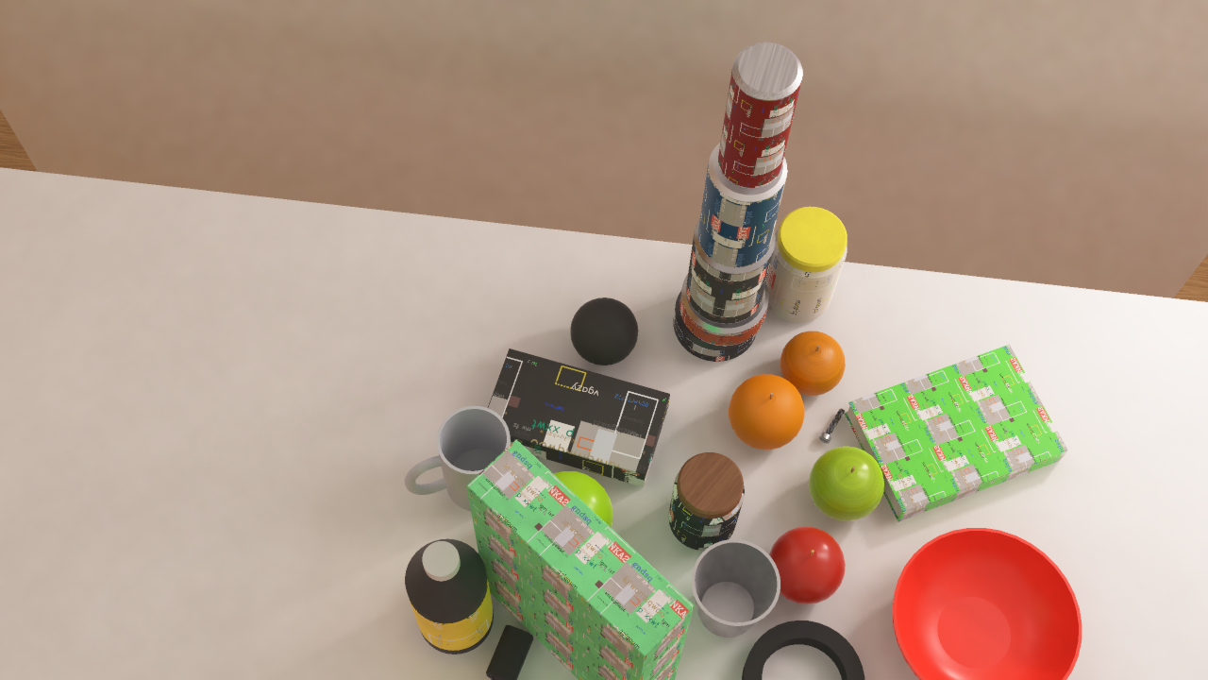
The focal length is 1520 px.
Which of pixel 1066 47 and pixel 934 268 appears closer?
pixel 1066 47

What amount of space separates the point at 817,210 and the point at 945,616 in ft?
1.306

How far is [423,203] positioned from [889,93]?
2.085ft

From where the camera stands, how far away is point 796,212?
57.23 inches

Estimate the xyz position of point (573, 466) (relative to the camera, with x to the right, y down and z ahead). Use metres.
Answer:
(-0.029, 0.121, 1.463)

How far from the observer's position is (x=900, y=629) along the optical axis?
137.4 cm

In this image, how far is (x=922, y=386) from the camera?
148.0 centimetres

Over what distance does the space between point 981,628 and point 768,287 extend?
0.383 meters

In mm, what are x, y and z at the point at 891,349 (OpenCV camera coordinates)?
(288, 10, 1527)

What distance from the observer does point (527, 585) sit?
125.4cm

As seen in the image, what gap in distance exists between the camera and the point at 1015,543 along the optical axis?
1.394 meters

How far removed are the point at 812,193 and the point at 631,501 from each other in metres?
0.543

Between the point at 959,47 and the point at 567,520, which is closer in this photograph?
the point at 567,520

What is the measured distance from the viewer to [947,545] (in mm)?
1401

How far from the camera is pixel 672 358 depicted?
151.8 cm

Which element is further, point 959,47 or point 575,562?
point 959,47

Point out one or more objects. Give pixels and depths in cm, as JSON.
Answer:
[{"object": "ball", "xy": [604, 331], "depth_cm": 145.9}, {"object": "cup", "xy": [734, 586], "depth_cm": 141.4}]

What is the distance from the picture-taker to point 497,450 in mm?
1457
